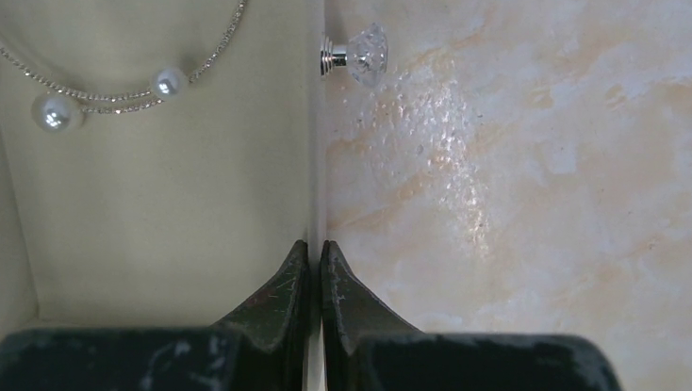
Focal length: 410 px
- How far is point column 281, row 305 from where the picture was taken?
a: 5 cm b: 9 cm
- b
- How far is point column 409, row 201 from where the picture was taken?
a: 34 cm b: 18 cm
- b
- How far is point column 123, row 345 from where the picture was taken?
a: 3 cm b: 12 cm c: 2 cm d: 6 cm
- a
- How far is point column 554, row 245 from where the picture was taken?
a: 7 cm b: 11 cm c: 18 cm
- c
